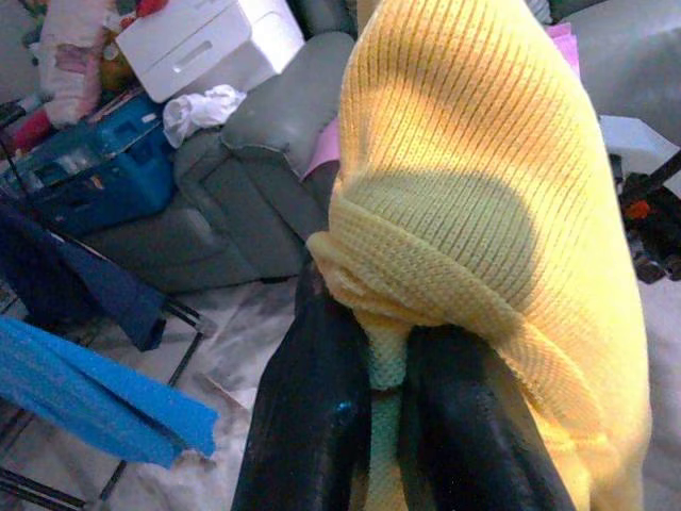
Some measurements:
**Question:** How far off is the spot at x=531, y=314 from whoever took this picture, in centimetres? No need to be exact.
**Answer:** 7 centimetres.

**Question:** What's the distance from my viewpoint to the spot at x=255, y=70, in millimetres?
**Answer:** 1075 millimetres.

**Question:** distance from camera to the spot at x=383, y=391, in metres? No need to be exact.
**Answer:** 0.07 metres.

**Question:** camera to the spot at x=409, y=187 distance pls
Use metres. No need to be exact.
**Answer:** 0.07 metres.

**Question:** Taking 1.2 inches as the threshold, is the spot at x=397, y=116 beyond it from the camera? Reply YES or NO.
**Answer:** YES.

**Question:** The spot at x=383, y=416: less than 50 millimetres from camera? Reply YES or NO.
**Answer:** NO.

